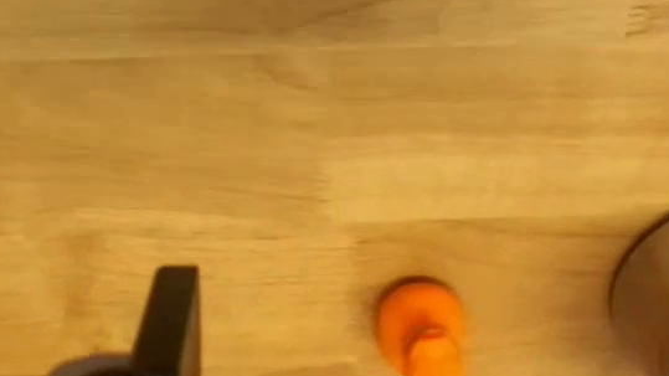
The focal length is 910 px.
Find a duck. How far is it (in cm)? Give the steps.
Pixel: (421, 325)
Edge pixels: (375, 341), (464, 341)
Span in pixels = 464 - 375 = 89 px
Actual span ≈ 3.8 cm
Depth = focal length · actual span / span in pixels = 910 · 3.8 / 89 = 38.9 cm
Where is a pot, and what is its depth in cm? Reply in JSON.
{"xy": [664, 284], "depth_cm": 35.1}
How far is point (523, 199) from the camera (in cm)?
37.2
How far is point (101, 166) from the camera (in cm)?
35.9
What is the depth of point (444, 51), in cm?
33.8
